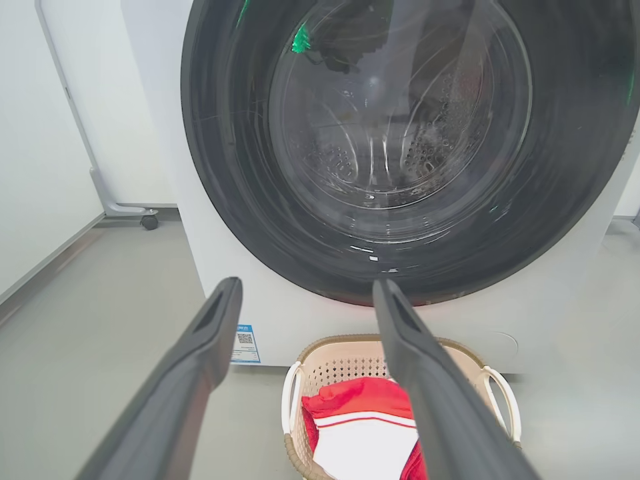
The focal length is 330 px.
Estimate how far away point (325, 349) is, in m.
0.521
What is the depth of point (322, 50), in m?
0.363
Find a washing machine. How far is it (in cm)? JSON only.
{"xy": [395, 132], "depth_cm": 41.3}
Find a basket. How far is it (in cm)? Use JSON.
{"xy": [345, 357], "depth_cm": 53.5}
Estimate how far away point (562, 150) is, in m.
0.331
